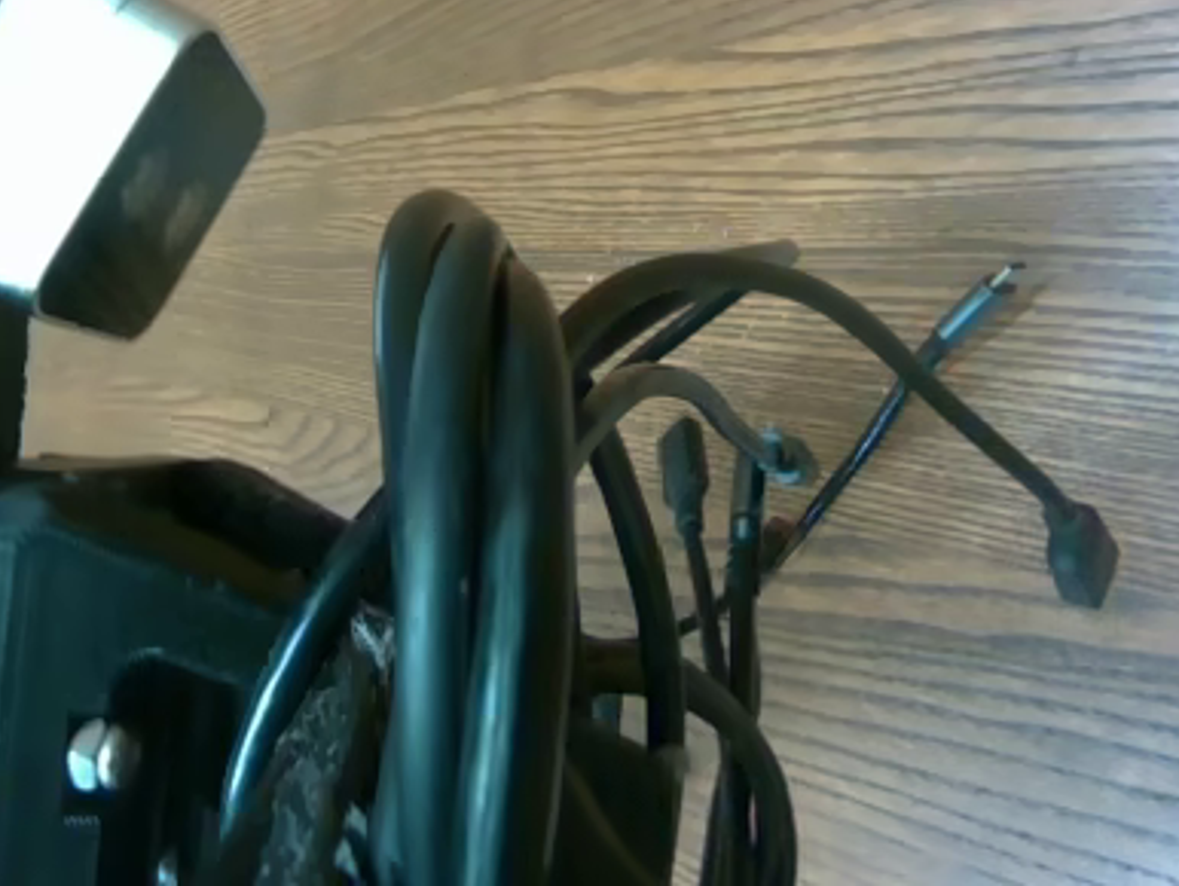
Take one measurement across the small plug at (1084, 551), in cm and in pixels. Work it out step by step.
Actual size: about 2.7 cm
Edge pixels: (1084, 505), (1084, 606)
Apparent size = 606 - 505 = 101 px
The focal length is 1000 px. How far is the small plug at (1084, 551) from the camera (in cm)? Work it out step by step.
Depth = focal length * actual size / apparent size = 1000 * 2.7 / 101 = 26.7 cm
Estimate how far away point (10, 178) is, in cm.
11.9
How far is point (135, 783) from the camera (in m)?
0.098
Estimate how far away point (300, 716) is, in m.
0.093
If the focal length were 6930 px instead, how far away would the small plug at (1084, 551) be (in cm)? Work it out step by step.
Depth = focal length * actual size / apparent size = 6930 * 2.7 / 101 = 185.3 cm
